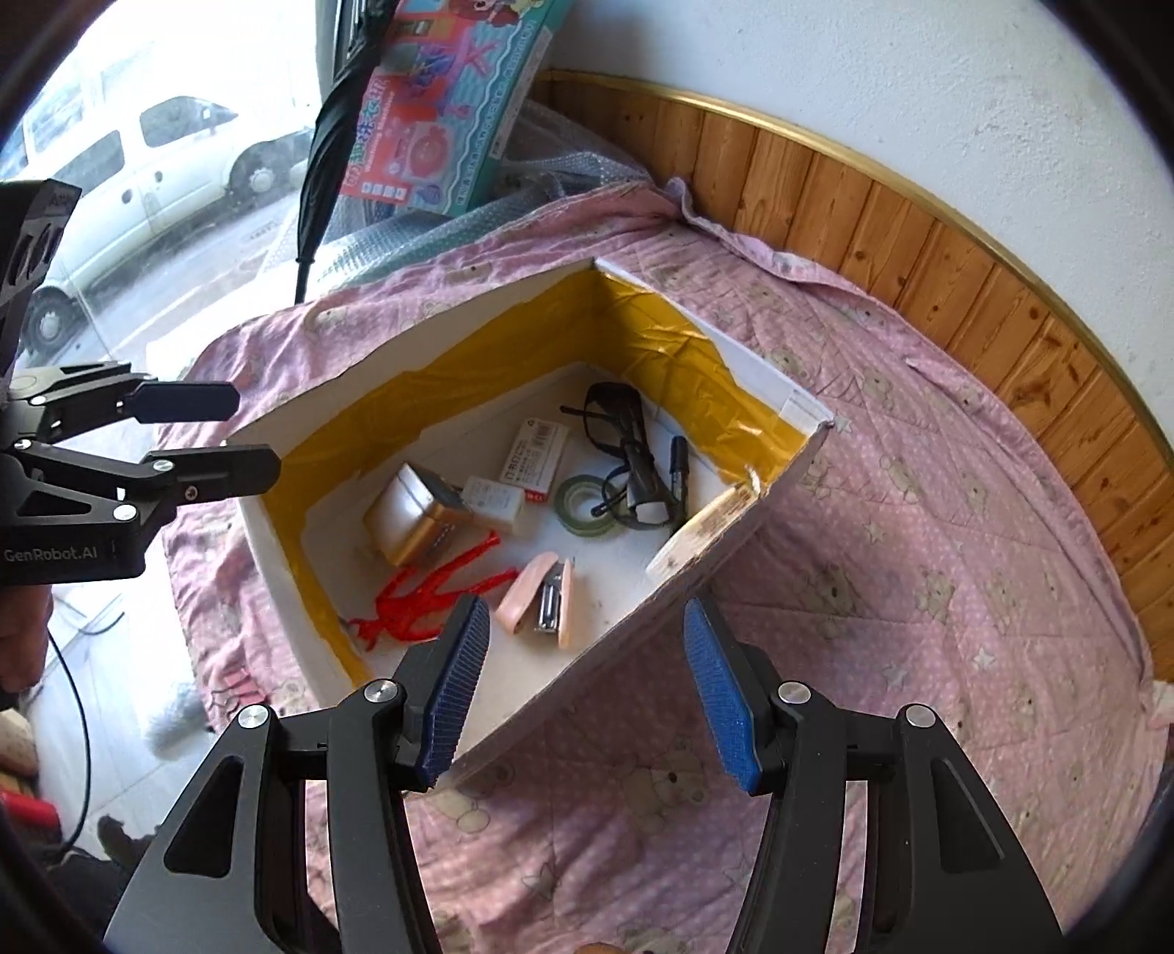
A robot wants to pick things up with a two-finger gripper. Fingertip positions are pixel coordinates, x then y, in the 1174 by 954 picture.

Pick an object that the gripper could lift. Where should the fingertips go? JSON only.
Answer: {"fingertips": [[489, 636], [589, 572]]}

